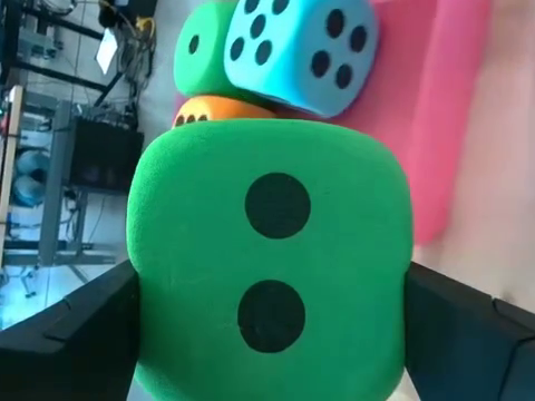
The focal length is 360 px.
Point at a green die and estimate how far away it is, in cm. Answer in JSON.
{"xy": [272, 256], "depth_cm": 9.0}
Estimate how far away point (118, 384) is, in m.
0.079
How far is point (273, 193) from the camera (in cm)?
9.2
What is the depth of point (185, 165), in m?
0.093
